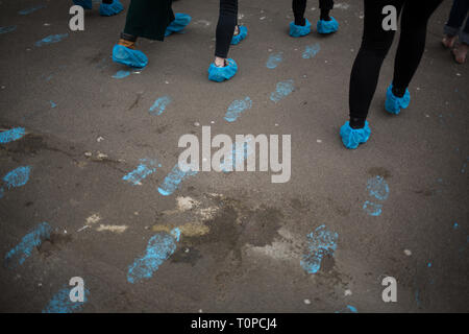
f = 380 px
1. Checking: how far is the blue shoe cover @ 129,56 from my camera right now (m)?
2.53 metres
